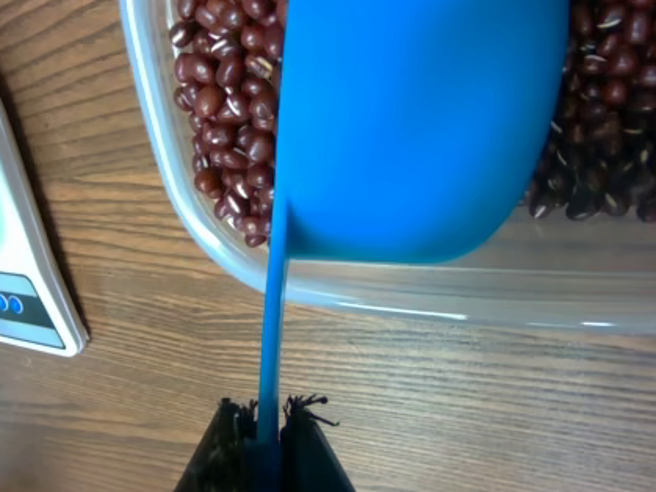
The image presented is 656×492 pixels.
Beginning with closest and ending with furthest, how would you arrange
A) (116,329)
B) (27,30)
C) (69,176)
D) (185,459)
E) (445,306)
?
(445,306) → (27,30) → (69,176) → (116,329) → (185,459)

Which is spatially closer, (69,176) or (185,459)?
(69,176)

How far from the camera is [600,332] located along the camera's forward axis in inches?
7.37

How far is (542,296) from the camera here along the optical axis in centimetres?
11.9

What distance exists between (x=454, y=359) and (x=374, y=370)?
37mm

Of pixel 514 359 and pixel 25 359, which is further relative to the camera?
pixel 25 359

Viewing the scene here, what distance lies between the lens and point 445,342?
21.2 cm

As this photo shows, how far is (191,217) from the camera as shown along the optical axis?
13.8cm

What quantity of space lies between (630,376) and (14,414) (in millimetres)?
417

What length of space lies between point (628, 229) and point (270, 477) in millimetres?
149

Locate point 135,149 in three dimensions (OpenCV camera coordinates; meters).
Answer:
(-0.090, -0.045, 0.230)

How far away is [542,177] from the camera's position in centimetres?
14.1

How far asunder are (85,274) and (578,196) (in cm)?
25.1

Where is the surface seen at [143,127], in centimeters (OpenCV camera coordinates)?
(-8.4, -5.4, 22.3)

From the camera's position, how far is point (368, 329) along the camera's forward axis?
223 mm

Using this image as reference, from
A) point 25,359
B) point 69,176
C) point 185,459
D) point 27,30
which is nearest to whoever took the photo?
point 27,30

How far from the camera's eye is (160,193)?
23.6cm

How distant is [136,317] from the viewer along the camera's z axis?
278mm

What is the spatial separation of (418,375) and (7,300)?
0.24 m

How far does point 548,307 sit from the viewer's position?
4.68 inches

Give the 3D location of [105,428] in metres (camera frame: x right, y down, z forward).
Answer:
(-0.155, 0.127, 0.339)

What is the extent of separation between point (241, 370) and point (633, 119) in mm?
204

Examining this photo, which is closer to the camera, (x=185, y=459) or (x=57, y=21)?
(x=57, y=21)
